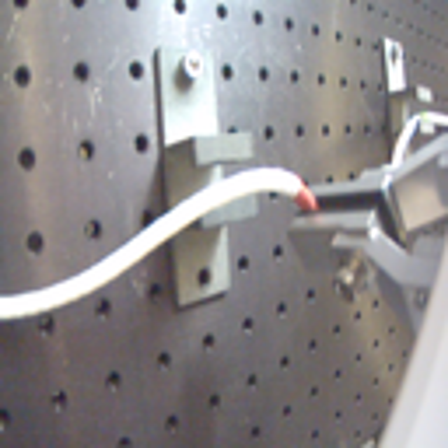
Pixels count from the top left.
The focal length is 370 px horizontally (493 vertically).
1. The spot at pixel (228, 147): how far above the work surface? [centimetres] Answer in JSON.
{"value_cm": 2.8}
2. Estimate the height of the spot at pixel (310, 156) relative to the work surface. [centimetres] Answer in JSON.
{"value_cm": 0.0}
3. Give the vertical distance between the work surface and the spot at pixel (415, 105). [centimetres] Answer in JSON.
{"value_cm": 2.0}
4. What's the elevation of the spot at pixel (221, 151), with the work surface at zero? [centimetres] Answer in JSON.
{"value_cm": 2.9}
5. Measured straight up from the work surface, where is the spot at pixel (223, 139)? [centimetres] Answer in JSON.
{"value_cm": 2.8}
